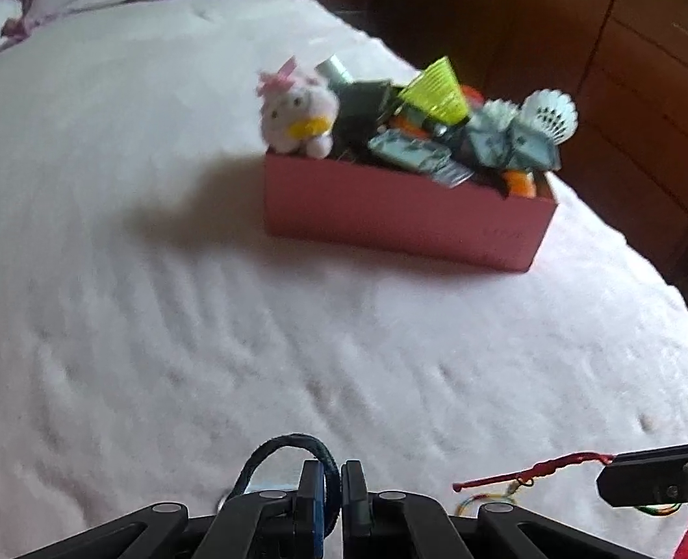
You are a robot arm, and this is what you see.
Input: Tell me how far it is between pixel 467,328 and the pink plush toy seen at 297,110. In millimeters, please. Tell me briefly.
Output: Somewhere around 251 millimetres.
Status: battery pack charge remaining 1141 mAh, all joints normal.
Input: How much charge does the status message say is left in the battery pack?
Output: 1141 mAh
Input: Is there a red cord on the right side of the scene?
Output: Yes, there is.
Input: Could you tell me how far apart pixel 154,359 and the pink box seen at 403,217 really are in millimeters? Tell me briefly.
Output: Approximately 264 millimetres.
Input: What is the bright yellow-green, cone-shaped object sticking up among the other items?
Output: It looks like a plastic badminton shuttlecock.
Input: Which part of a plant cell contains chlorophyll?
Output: The chloroplast
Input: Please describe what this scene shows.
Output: A pink box packed with assorted small items, including a plush toy and shuttlecocks, sits on a white cloth surface that looks like a bed. Dark gripper jaws and a looped dark cord are in the foreground, with a dark object and a red cord off to the right. Brown wooden panels can be seen in the background.
